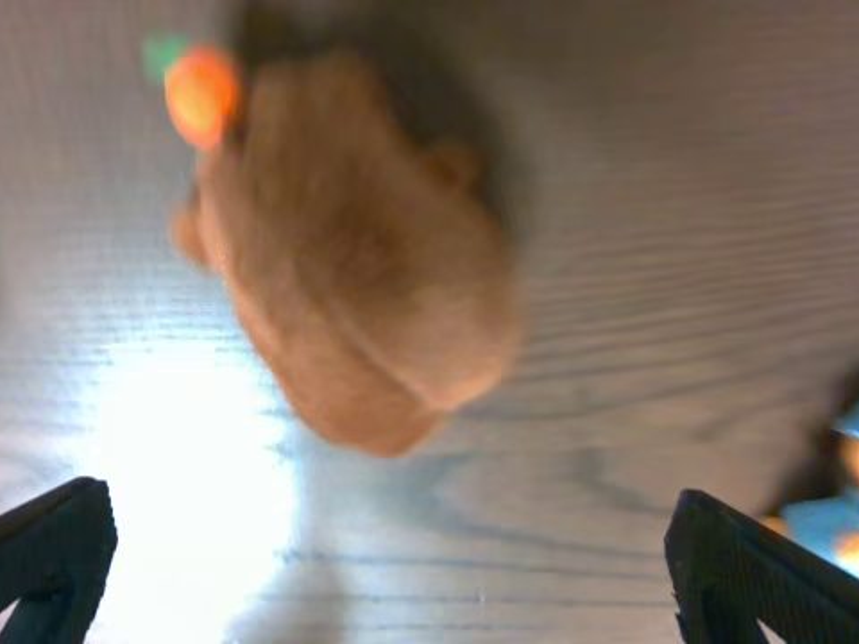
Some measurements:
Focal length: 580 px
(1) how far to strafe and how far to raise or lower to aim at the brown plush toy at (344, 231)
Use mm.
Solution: left by 9, up by 33
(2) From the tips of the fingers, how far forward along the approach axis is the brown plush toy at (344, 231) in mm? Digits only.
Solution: 62
